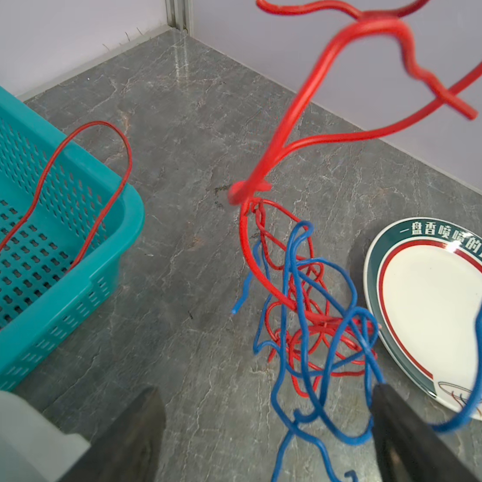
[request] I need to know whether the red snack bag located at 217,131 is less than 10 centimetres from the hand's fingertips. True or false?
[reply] not in view
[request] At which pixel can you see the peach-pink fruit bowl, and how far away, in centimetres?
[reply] not in view
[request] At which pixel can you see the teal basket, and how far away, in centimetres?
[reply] 131,213, 20.0 centimetres
